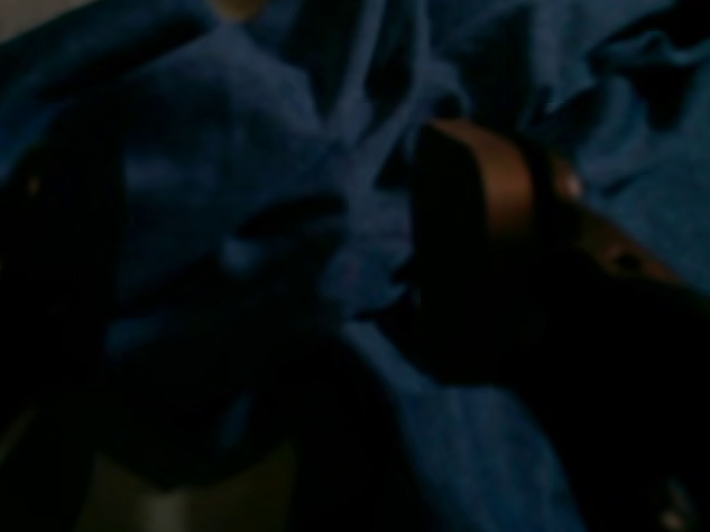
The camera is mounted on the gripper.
Find the distance between the spot at pixel (174, 236) and the camera.
a. 5.7 cm
b. 11.2 cm
c. 2.9 cm
d. 22.1 cm
b
Please verify whether the lens is less than 30 cm from the spot at pixel (651, 221).
a. Yes
b. No
a
Which one is less deep in the scene, the spot at pixel (676, 141) or the spot at pixel (330, 84)?
a. the spot at pixel (330, 84)
b. the spot at pixel (676, 141)
a
